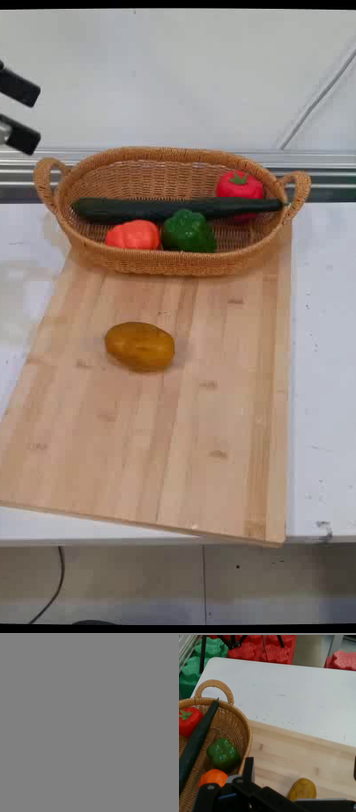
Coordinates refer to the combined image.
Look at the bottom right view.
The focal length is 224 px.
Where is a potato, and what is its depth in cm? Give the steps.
Pixel: (303, 789)
Endpoints: (289, 790), (315, 786)
Span in the image = sqrt((315 - 289)^2 + (790 - 786)^2) = 26 px
Real span ≈ 5.6 cm
Distance from the camera = focal length * real span / span in the image = 224 * 5.6 / 26 = 48.2 cm
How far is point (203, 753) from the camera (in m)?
0.564
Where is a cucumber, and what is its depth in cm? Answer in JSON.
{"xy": [187, 761], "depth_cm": 50.1}
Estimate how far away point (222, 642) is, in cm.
103.0
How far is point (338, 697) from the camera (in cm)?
71.6
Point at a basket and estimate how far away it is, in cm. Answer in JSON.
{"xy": [241, 727], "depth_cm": 58.2}
